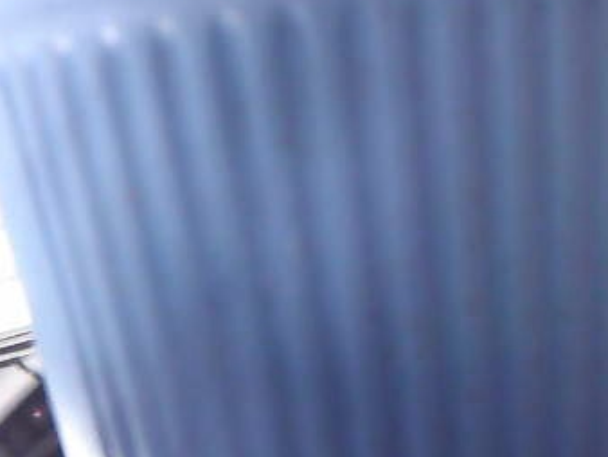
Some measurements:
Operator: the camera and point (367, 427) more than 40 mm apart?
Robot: Yes.
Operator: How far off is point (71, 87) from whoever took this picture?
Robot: 64 mm.
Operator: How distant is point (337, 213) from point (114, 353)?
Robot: My estimate is 24 mm.
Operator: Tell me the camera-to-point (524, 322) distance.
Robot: Roughly 63 mm.
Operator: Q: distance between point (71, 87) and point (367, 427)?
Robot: ~34 mm
